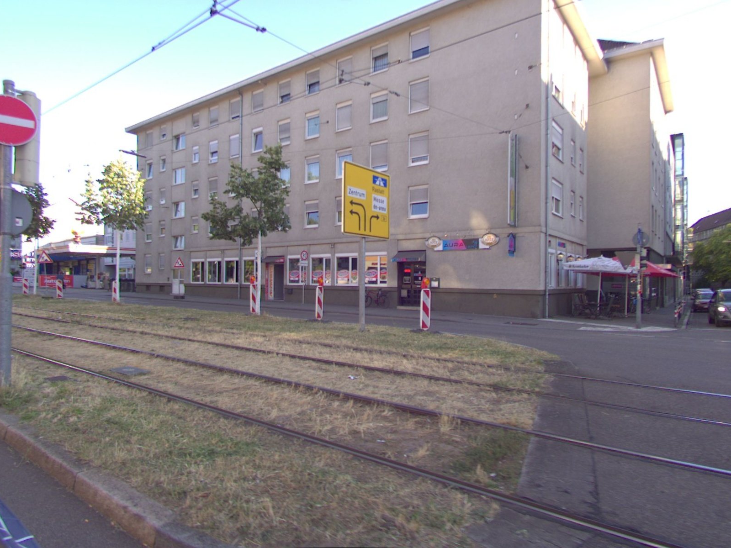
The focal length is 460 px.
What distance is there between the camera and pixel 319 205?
27.6m

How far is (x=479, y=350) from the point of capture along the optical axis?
9.30 meters

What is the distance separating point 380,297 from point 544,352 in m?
15.7

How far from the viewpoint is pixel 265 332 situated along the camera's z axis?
12351 millimetres

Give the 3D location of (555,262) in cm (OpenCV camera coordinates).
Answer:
(919, -53, 2243)

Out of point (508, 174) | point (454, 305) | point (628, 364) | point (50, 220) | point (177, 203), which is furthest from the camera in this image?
point (177, 203)

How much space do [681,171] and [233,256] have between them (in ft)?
169

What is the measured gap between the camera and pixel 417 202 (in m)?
23.7

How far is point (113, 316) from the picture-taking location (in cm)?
1752

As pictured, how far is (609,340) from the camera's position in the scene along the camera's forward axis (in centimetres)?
1335

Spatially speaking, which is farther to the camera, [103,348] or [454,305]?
[454,305]

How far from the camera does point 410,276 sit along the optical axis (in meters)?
24.3

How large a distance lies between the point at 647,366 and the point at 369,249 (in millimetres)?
17946

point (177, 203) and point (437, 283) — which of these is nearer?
point (437, 283)

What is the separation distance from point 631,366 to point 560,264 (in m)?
16.2

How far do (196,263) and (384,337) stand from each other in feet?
90.7

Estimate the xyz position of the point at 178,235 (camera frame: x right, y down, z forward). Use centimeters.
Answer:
(-1527, -302, 3661)

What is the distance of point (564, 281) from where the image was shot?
2404 cm

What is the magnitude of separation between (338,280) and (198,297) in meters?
13.9

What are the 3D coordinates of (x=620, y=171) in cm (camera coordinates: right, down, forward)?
(1590, -620, 2904)

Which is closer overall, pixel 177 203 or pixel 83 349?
pixel 83 349

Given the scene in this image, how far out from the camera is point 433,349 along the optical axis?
9.45 m

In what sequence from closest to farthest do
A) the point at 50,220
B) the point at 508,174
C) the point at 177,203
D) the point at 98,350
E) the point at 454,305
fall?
the point at 98,350, the point at 508,174, the point at 454,305, the point at 50,220, the point at 177,203
